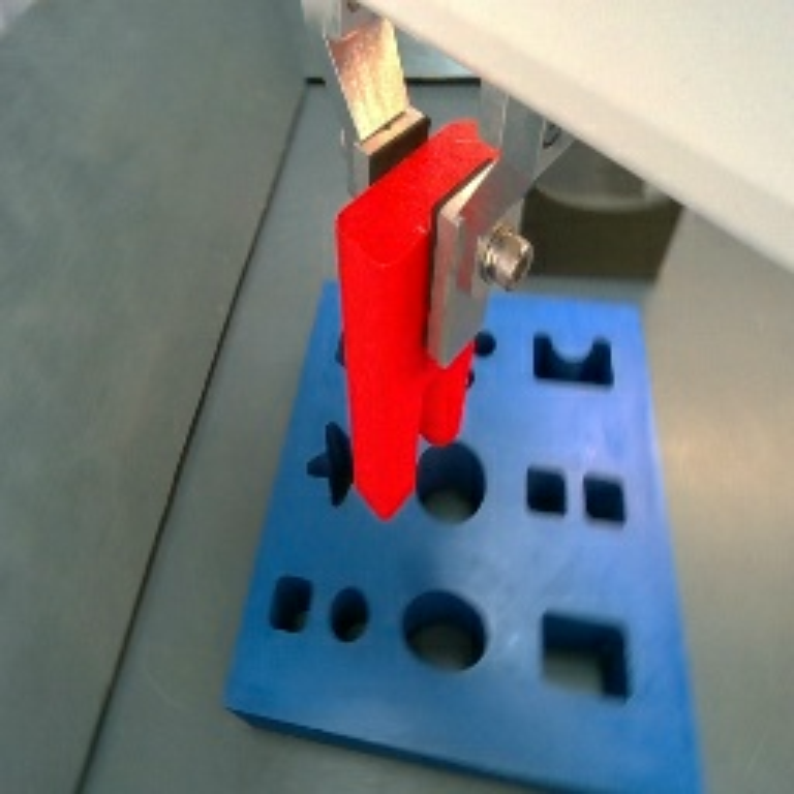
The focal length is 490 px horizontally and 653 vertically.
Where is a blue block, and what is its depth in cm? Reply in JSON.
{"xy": [497, 668], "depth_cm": 24.4}
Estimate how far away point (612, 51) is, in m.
0.066
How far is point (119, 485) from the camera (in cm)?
32.8
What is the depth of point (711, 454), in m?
0.339
